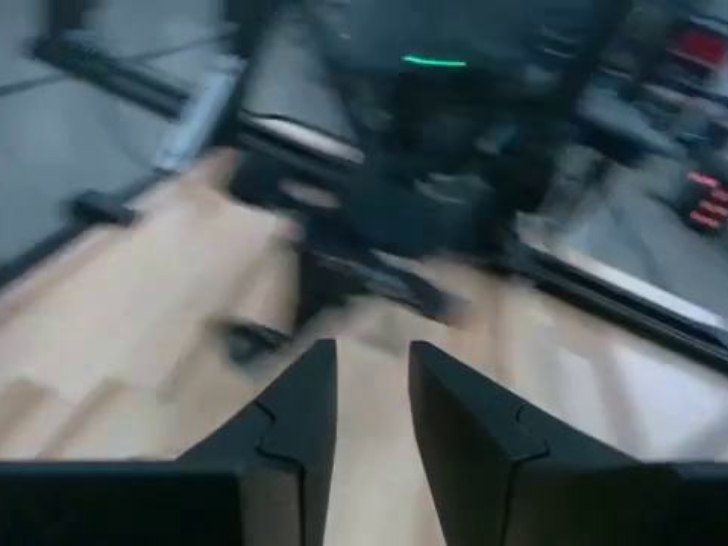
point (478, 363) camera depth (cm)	48.3
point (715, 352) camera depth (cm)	66.8
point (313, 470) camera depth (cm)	6.7
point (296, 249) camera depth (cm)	31.9
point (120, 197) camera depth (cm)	46.7
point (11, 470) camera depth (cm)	3.3
